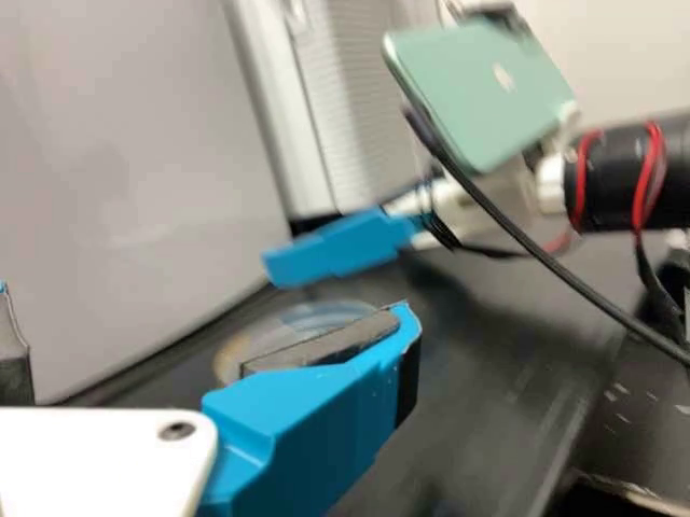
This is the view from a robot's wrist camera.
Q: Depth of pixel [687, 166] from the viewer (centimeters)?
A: 21.9 cm
